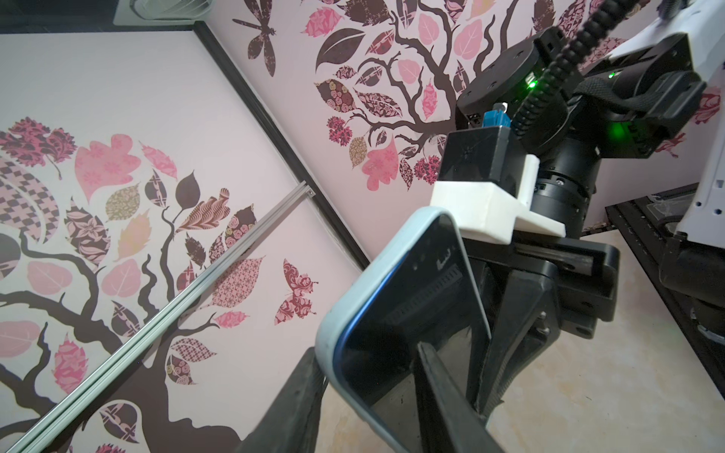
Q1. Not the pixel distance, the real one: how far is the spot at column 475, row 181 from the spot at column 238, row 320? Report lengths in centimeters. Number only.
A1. 67.9

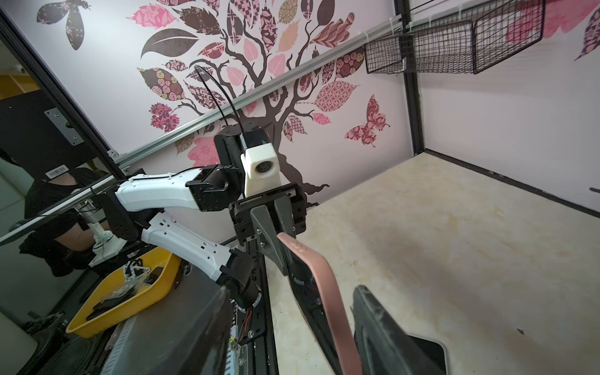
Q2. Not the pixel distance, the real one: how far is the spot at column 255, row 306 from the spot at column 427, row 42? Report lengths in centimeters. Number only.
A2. 87.7

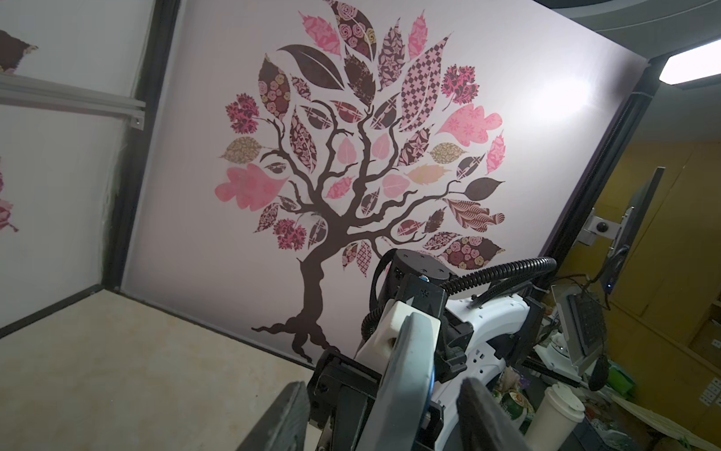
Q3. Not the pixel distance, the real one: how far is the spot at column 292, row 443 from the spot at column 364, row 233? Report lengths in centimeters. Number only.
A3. 69.2

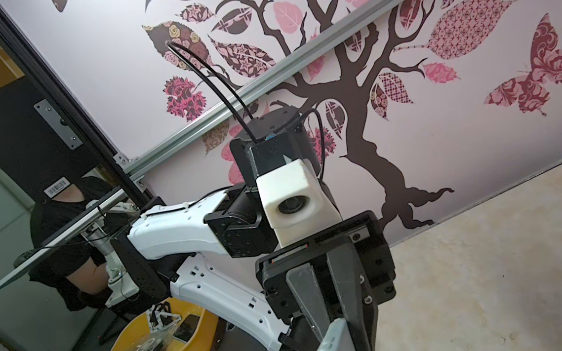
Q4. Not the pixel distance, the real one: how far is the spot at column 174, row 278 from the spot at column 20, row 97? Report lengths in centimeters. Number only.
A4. 56.4

